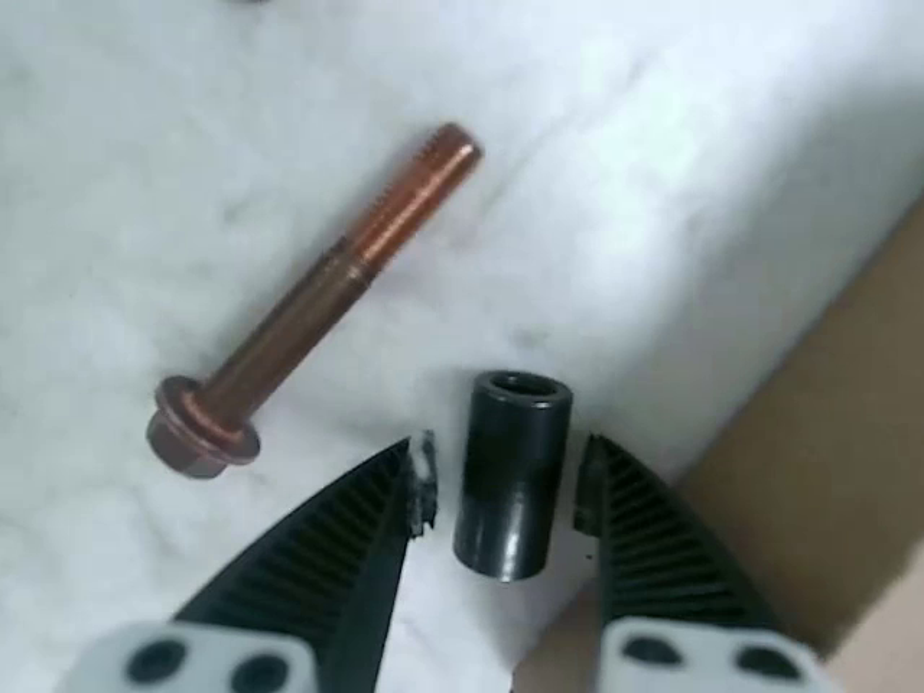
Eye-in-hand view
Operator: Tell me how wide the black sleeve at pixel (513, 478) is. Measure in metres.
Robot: 0.018
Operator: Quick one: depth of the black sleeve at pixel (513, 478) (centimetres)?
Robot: 11.6
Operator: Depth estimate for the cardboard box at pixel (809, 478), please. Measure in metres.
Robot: 0.100
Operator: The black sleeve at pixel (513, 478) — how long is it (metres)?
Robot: 0.038
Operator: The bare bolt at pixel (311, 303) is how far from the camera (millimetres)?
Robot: 108
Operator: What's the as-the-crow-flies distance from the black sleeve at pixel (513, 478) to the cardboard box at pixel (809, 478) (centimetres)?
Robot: 4.7
